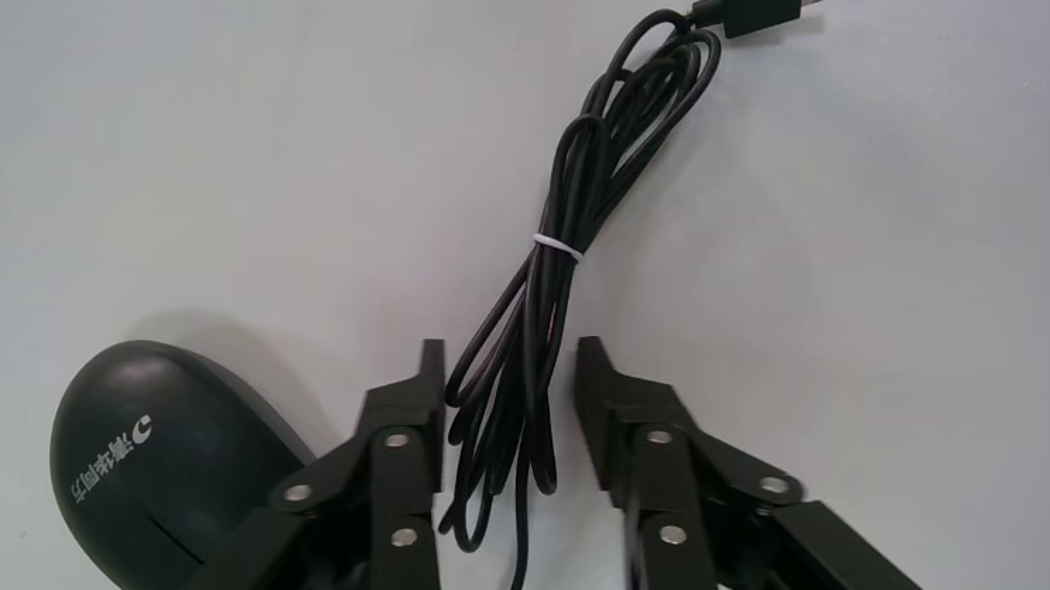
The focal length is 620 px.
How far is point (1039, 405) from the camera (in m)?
0.16
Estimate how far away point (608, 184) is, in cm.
16.0
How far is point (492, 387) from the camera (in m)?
0.16
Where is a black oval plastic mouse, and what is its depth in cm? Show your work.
Pixel: (151, 453)
Edges: (75, 536), (235, 376)
Size in pixels = sqrt((235 - 75)^2 + (536 - 376)^2) = 226 px
Real size ≈ 6.9 cm
Distance from the camera = focal length * real size / size in pixels = 620 * 6.9 / 226 = 18.9 cm
